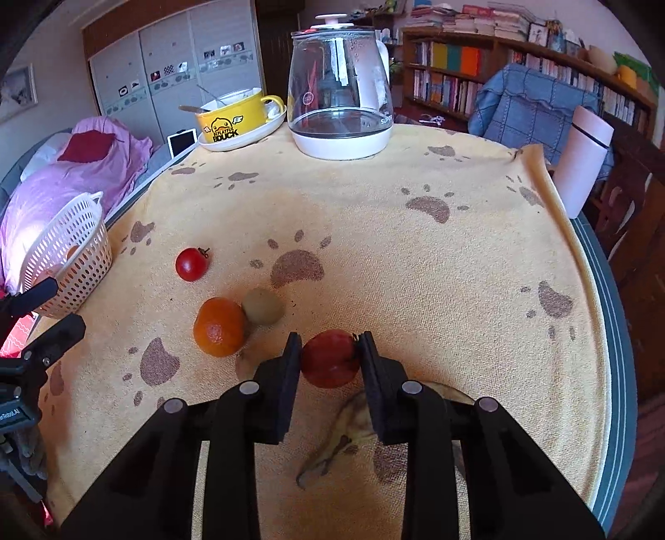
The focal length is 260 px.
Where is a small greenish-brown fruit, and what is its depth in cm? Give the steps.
Pixel: (264, 308)
Endpoints: (247, 292), (276, 321)
Apparent size = √((276 − 247)² + (321 − 292)²) = 41 px
Actual size ≈ 2.8 cm
Depth = focal length × actual size / apparent size = 260 × 2.8 / 41 = 17.8 cm
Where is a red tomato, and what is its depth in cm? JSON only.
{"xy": [328, 362], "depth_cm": 10.7}
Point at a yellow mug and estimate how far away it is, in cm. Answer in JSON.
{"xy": [245, 111], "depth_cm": 35.5}
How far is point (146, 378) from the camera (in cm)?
15.0
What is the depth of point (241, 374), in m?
0.152
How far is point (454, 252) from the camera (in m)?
0.202
